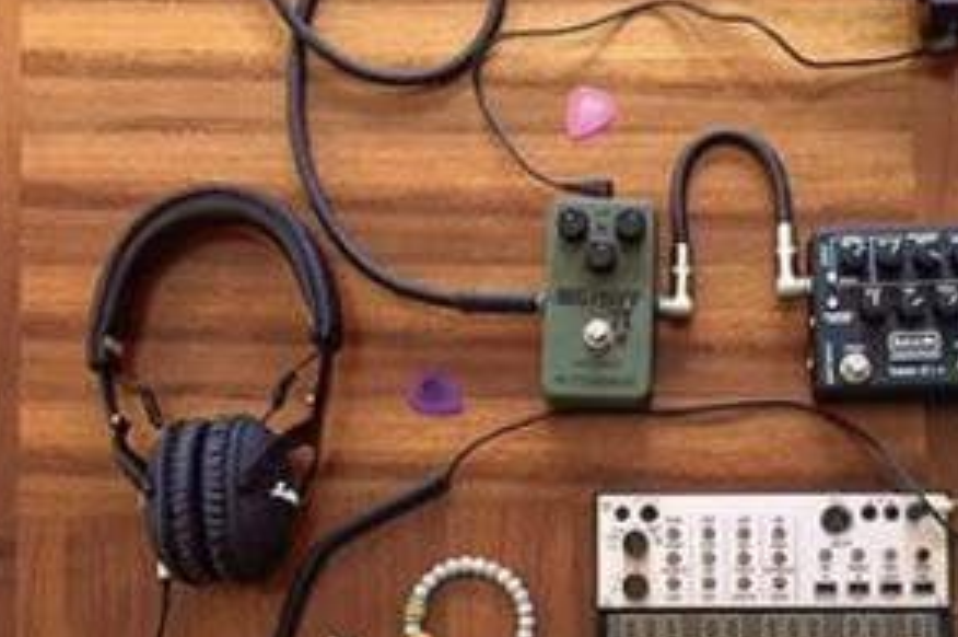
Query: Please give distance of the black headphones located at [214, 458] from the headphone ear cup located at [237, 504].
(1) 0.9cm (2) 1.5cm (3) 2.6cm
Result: 3
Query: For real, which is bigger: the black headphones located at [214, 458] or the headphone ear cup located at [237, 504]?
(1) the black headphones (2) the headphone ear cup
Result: 1
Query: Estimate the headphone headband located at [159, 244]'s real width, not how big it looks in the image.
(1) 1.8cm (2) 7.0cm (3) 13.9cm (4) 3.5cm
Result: 3
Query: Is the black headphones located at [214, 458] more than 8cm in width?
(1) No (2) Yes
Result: 2
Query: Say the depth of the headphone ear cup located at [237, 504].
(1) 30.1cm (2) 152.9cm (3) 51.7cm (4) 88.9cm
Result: 4
